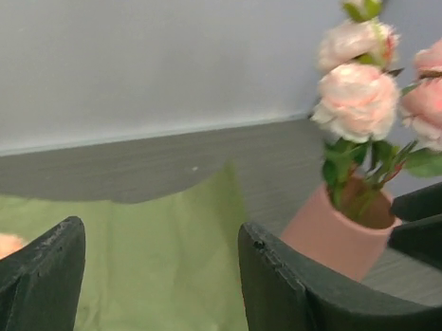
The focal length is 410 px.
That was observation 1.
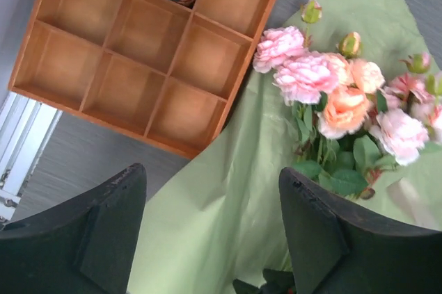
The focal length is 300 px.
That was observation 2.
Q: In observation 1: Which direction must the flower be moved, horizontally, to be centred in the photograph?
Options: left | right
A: left
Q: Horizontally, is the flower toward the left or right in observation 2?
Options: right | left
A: right
